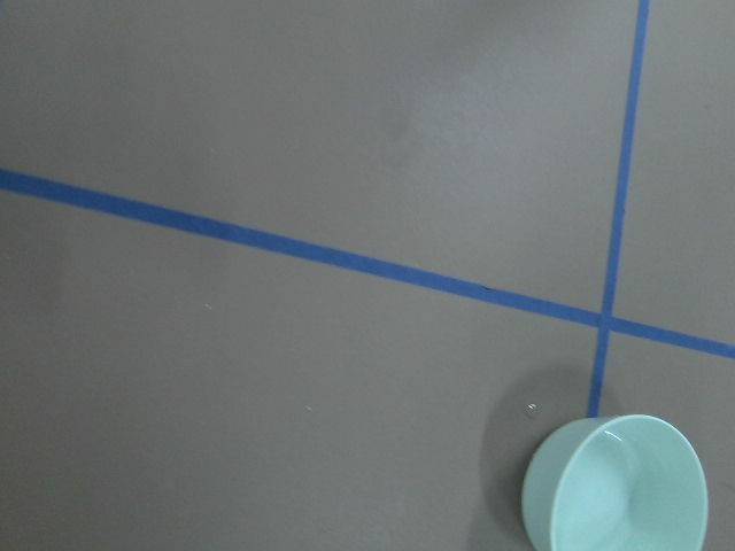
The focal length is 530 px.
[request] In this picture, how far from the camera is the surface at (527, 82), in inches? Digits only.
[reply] 14.2
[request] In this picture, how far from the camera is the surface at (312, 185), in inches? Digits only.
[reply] 12.2
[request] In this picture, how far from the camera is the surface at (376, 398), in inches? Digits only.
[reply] 12.4
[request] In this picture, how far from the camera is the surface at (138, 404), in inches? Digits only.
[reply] 10.8
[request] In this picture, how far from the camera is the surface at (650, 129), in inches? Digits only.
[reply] 15.5
